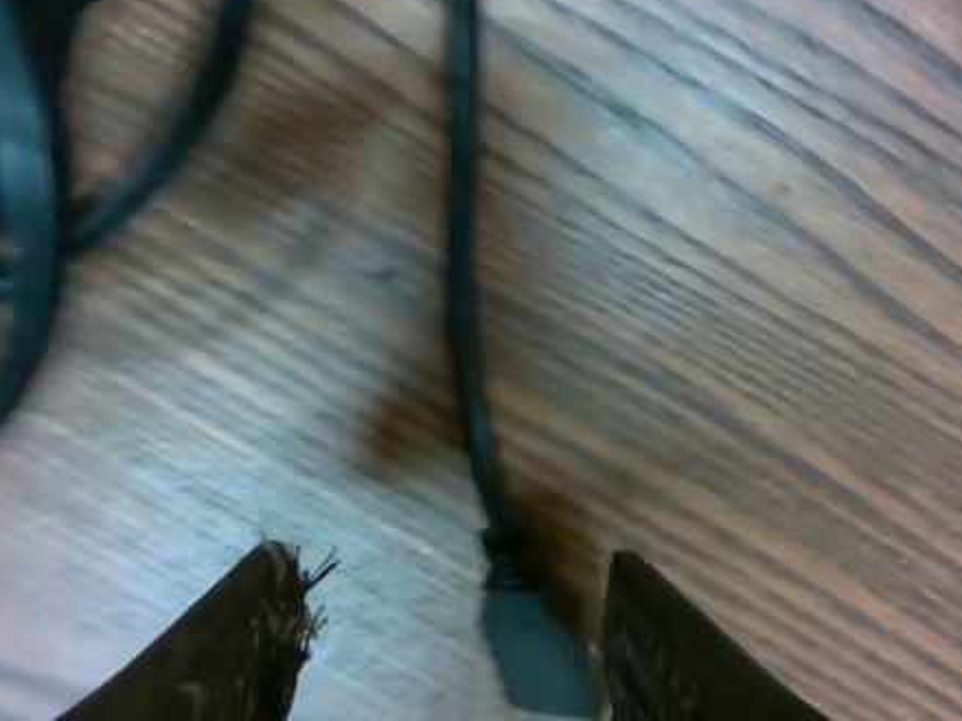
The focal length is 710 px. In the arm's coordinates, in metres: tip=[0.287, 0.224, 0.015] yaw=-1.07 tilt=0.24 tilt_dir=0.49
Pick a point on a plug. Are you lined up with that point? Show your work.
Plug: pixel (533, 645)
Where the gripper would land: (462, 506)
Gap right in the image ≈ 0.012 m
Gap up in the image ≈ -0.024 m
Image right, in the arm's axes = (cos(yaw), sin(yaw)) = (cos(-1.07), sin(-1.07)) = (0.480, -0.877)
Image up, in the arm's axes = (-sin(yaw), cos(yaw)) = (0.877, 0.480)
Move = gap right · image right + gap up · image up = 0.012 · (0.480, -0.877) + (-0.024) · (0.877, 0.480) = (-0.015, -0.022) m
Target = tip + move = (0.287, 0.224) + (-0.015, -0.022) = (0.272, 0.202) m
Distance to move = √((-0.015)² + (-0.022)²) = 0.027 m
Lined up (within 0.02 m)? 0.027 ≥ 0.02, so no
